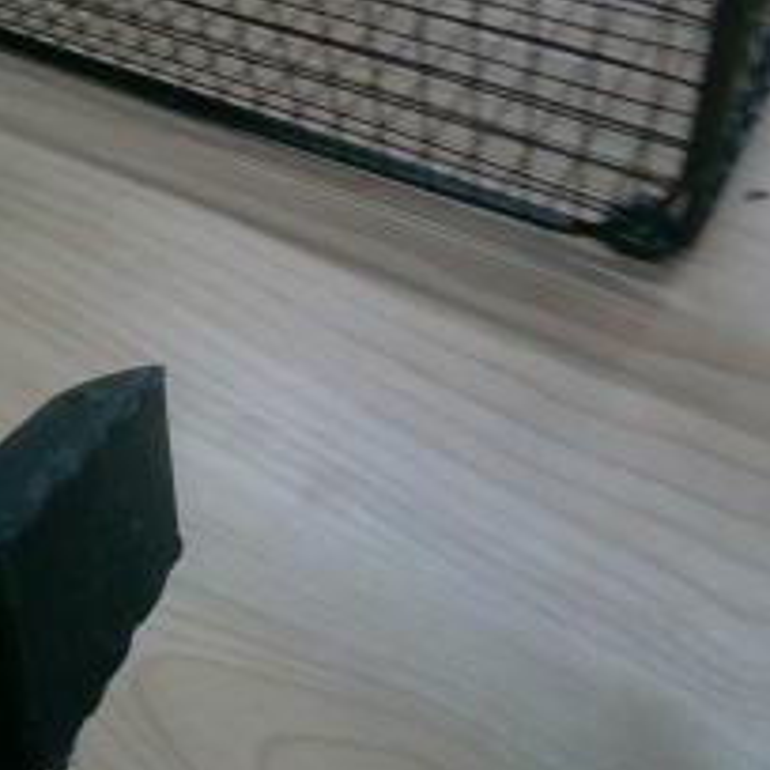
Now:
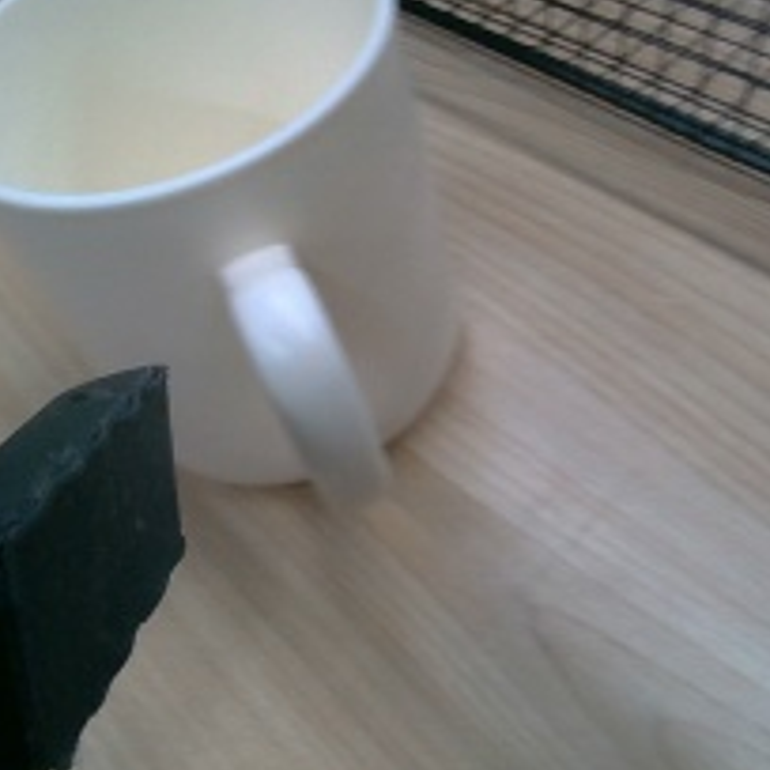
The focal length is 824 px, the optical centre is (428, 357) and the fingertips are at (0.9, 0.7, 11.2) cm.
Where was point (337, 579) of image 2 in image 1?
out of view
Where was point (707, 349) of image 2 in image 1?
[166, 291]
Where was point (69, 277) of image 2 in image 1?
out of view
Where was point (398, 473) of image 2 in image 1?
out of view
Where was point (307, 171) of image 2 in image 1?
out of view
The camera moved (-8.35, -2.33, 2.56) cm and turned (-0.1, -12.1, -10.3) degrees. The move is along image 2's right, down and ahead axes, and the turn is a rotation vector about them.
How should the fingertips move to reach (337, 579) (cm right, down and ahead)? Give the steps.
Same point in image 1: out of view, so can't triangulate
Depth by eye ≈ 17.2 cm
Right of the camera = (x - centre x) · depth / focal length = (337 - 428) · 17.2 / 824 = -1.9 cm
Down from the camera = (y - centre y) · depth / focal length = (579 - 357) · 17.2 / 824 = 4.6 cm
From the fingertips = (right, down, depth) - fingertips = (-1.9, 4.6, 17.2) - (0.9, 0.7, 11.2) = (-2.8, 3.9, 6.0) cm
Between the fingers? no
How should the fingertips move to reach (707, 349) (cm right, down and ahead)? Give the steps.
Same point in image 1: (166, 291)
Lens distortion: small
Without the rotation = (166, 291) rotated by (0.1, 12.1, 10.3) degrees = (362, 264)
Shift in x = 362 - 707 = -345 px
Pixels from centre = 362 - 428 = -66 px
Depth = (focal length · move right - pixels from centre · move ahead) / shift = (824 · (-8.35) - (-66) · 2.56) / (-345) = (-6880.4 - (-168.96)) / (-345) = -6711.44 / (-345) = 19.5 cm
Right of the camera = (x - centre x) · depth / focal length = (707 - 428) · 19.5 / 824 = 6.6 cm
Down from the camera = (y - centre y) · depth / focal length = (349 - 357) · 19.5 / 824 = -0.2 cm
From the fingertips = (right, down, depth) - fingertips = (6.6, -0.2, 19.5) - (0.9, 0.7, 11.2) = (5.7, -0.9, 8.3) cm
Between the fingers? no
